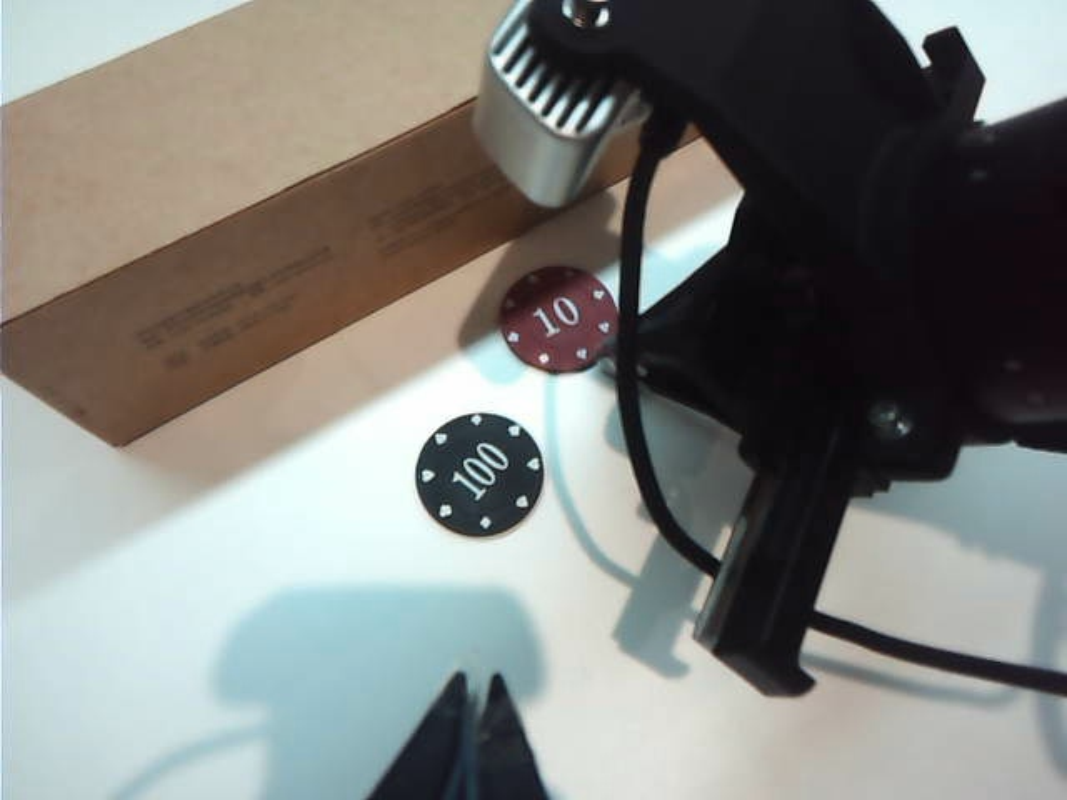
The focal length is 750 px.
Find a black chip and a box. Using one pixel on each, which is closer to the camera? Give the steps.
Black chip: pixel (479, 474), depth ≈ 22.6 cm
Box: pixel (224, 192), depth ≈ 18.4 cm
Comparison: 18.4 < 22.6
Closer: box
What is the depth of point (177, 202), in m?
0.182
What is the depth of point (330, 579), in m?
0.215
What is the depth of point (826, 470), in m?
0.140
